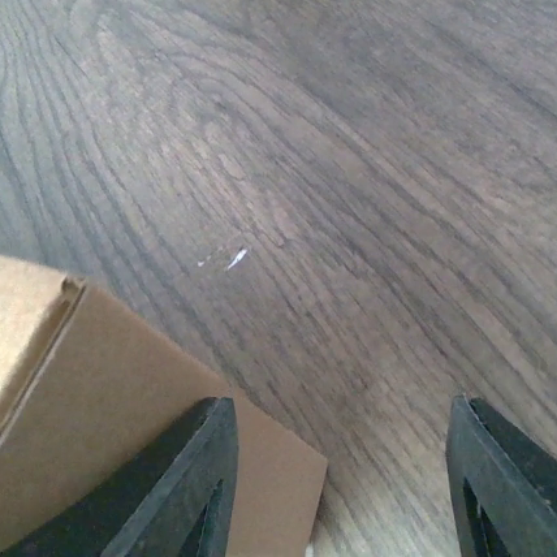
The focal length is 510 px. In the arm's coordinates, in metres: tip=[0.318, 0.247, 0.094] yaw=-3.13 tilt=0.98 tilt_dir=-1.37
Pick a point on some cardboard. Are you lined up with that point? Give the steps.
Cardboard: pixel (51, 381)
Where the gripper would land if it went straight down: (406, 472)
Offset right in the image ≈ -0.025 m
Offset up in the image ≈ -0.002 m
Image right, in the arm's axes = (cos(yaw), sin(yaw)) = (cos(-3.13), sin(-3.13)) = (-1.000, -0.012)
Image up, in the arm's axes = (-sin(yaw), cos(yaw)) = (0.012, -1.000)
Move = offset right * image right + offset up * image up = -0.025 * (-1.000, -0.012) + (-0.002) * (0.012, -1.000) = (0.025, 0.002) m
New position = tip + move = (0.318, 0.247) + (0.025, 0.002) = (0.343, 0.249) m
Length of the move = sqrt(0.025^2 + 0.002^2) = 0.025 m
Lined up (within 0.02 m)? 0.025 >= 0.02, so no
